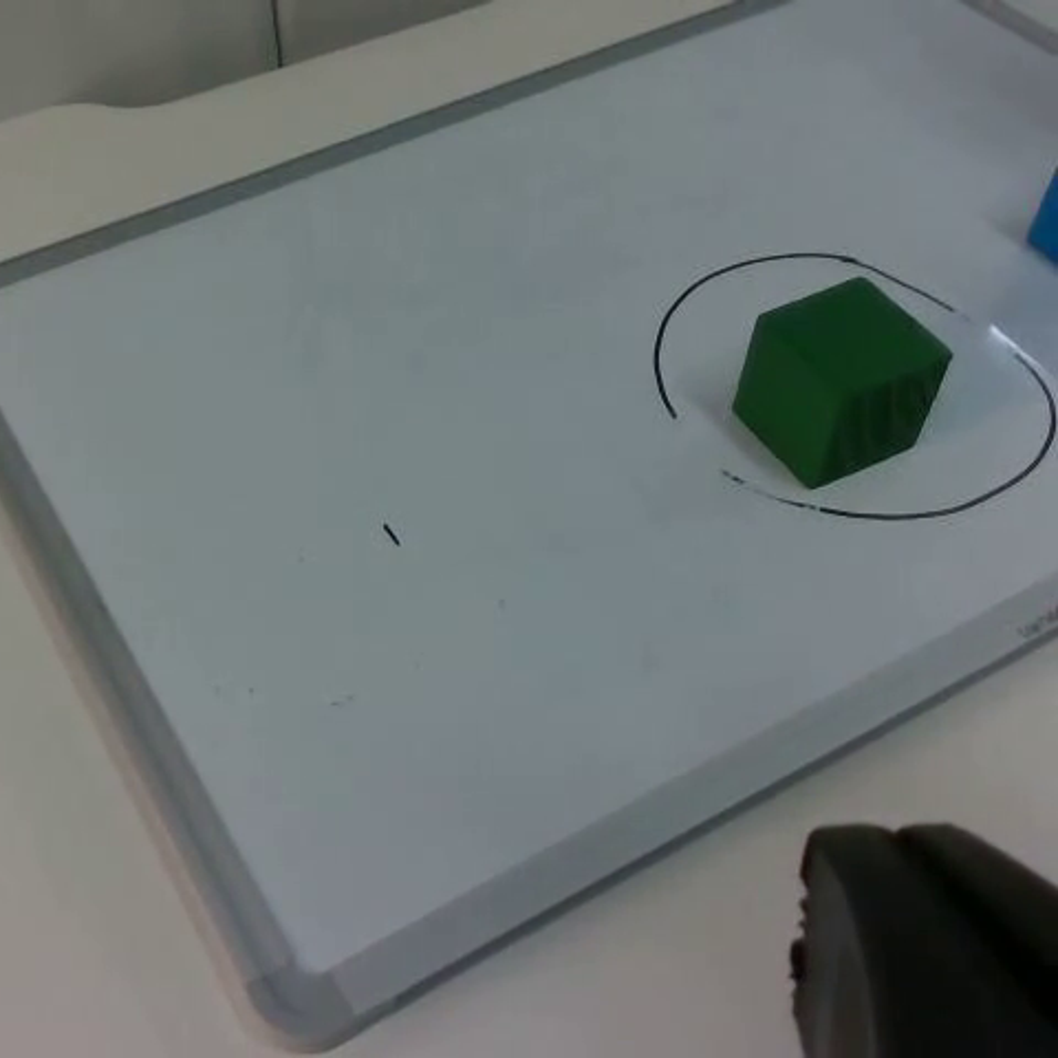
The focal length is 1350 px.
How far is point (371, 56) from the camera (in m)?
0.741
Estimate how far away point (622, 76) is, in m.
0.706
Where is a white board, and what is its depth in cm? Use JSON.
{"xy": [437, 726], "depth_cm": 45.2}
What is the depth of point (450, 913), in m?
0.408
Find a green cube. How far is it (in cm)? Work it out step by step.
Pixel: (845, 373)
Opposite edges: (769, 311), (906, 448)
Apparent size = √((906 - 769)² + (448 - 311)²) = 194 px
Physical size ≈ 7.5 cm
Depth = focal length × physical size / apparent size = 1350 × 7.5 / 194 = 52.2 cm
